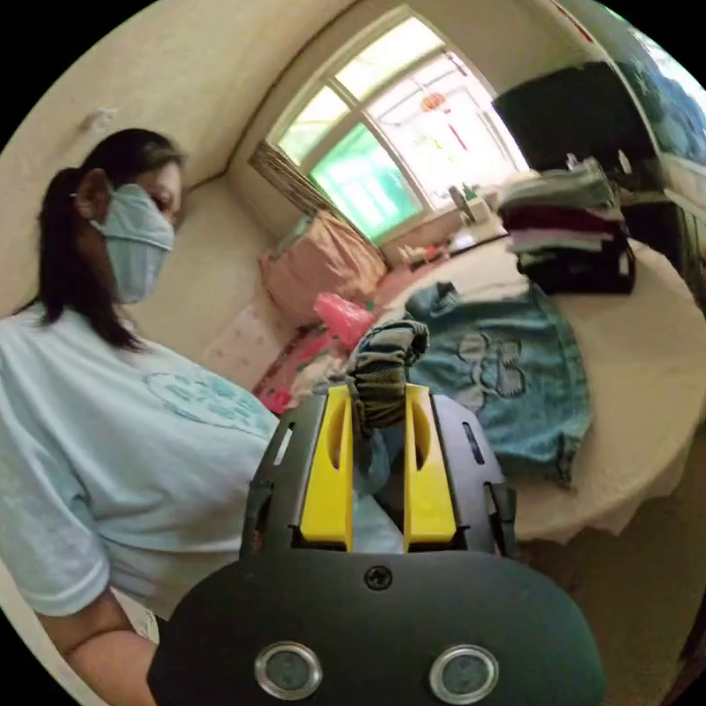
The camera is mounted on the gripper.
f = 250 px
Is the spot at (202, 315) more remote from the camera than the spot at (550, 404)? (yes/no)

Yes

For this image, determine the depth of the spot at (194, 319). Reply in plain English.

Roughly 8.4 ft from the viewpoint.

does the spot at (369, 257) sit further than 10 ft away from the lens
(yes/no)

No

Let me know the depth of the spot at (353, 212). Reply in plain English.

It's 8.7 ft away.

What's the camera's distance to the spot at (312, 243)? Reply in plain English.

Roughly 7.8 ft from the viewpoint.

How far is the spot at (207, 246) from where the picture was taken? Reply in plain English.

It's about 8.7 ft away.

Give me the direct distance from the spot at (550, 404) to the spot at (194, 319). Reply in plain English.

roughly 10.4 ft

